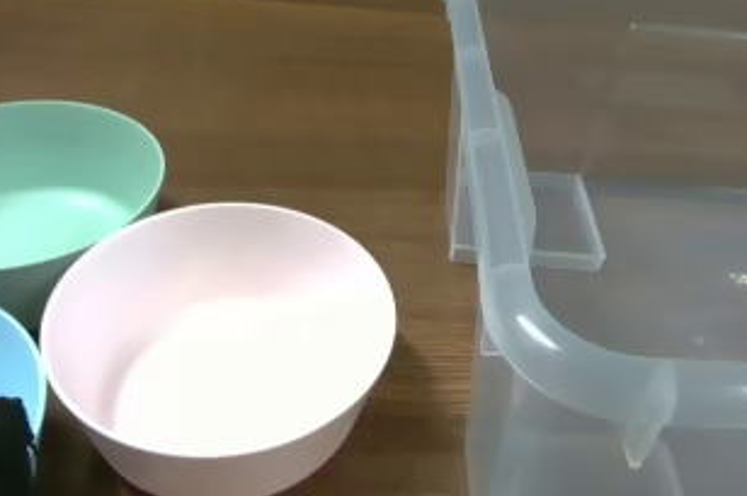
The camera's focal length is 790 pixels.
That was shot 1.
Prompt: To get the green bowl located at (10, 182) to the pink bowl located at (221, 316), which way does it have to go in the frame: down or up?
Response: Down.

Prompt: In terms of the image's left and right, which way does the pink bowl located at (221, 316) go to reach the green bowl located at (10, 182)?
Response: Left.

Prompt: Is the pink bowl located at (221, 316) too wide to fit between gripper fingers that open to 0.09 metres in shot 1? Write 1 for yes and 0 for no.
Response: 1

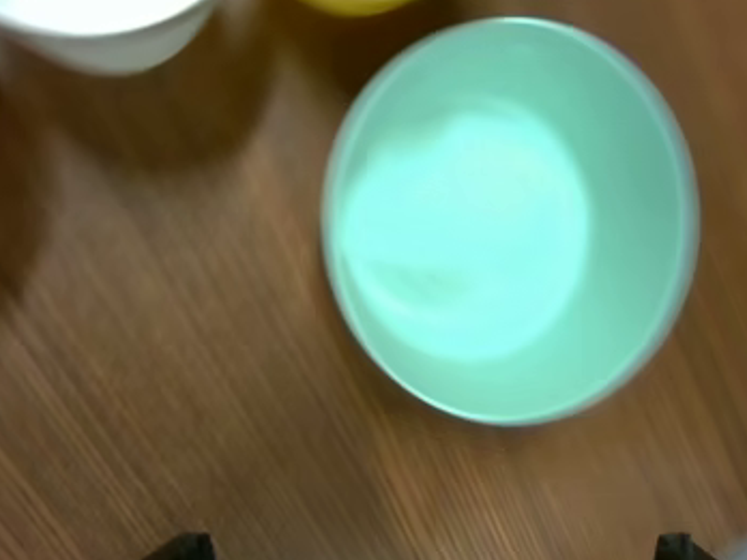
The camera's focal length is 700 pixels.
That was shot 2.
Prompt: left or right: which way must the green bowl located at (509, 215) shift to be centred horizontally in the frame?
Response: Left.

